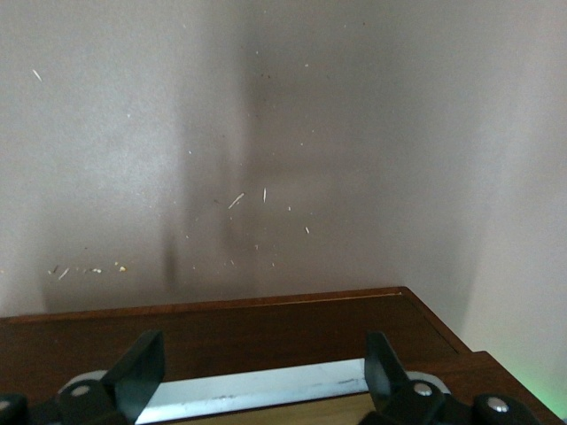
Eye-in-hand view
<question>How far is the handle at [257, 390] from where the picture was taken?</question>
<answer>Approximately 6.9 inches</answer>
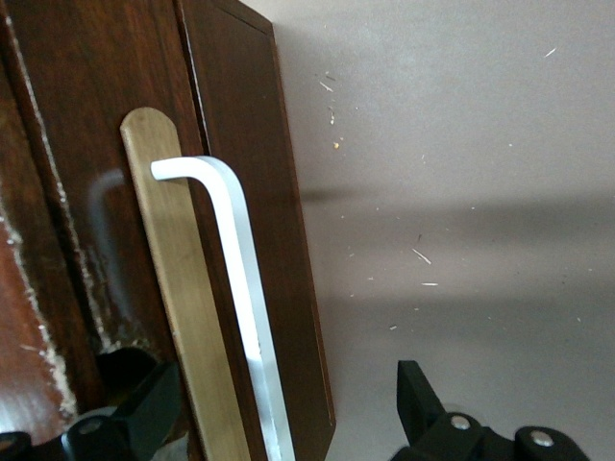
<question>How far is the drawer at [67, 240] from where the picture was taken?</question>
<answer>Approximately 4.5 inches</answer>
